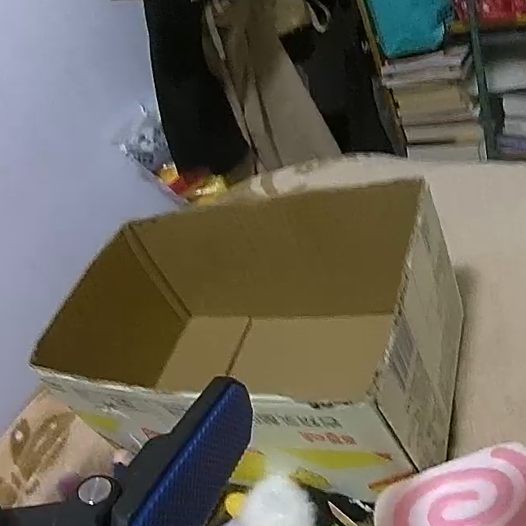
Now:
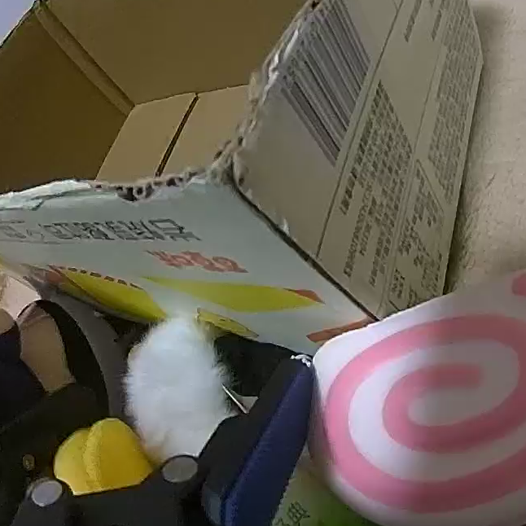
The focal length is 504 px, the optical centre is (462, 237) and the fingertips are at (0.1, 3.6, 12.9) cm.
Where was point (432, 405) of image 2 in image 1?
[453, 512]
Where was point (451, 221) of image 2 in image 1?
[448, 420]
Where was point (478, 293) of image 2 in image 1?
[473, 458]
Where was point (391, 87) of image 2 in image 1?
[422, 351]
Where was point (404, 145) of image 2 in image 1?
[427, 379]
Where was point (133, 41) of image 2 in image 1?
[205, 274]
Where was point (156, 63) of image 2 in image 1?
[222, 292]
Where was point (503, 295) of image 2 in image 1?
[486, 458]
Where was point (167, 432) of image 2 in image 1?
out of view
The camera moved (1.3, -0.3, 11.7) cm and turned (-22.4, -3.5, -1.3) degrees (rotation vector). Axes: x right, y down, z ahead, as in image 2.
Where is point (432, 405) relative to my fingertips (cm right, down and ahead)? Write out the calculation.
In image 1: (453, 512)
Lens distortion: too large to triangulate
Depth ≈ 10.1 cm
Right of the camera = (x - centre x) · depth / focal length = (432 - 462) · 10.1 / 504 = -0.6 cm
Down from the camera = (y - centre y) · depth / focal length = (405 - 237) · 10.1 / 504 = 3.4 cm
Offset = (right, down, depth) - fingertips = (-0.6, 3.4, 10.1) - (0.1, 3.6, 12.9) = (-0.7, -0.2, -2.8) cm
Between the fingers? maybe
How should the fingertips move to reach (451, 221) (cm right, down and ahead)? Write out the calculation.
In image 1: (448, 420)
Lens distortion: small
Without the rotation = (448, 420) rotated by (22.4, 3.5, 1.3) degrees = (477, 215)
Disparity in x = 477 - 451 = 26 px
Pixels from centre = 477 - 462 = 15 px
Depth = (focal length · move right - pixels from centre · move ahead) / disparity = (504 · 1.3 - 15 · 11.7) / 26 = (655.2 - 175.5) / 26 = 479.7 / 26 = 18.4 cm
Right of the camera = (x - centre x) · depth / focal length = (451 - 462) · 18.4 / 504 = -0.4 cm
Down from the camera = (y - centre y) · depth / focal length = (221 - 237) · 18.4 / 504 = -0.6 cm
Offset = (right, down, depth) - fingertips = (-0.4, -0.6, 18.4) - (0.1, 3.6, 12.9) = (-0.5, -4.2, 5.5) cm
Between the fingers? no
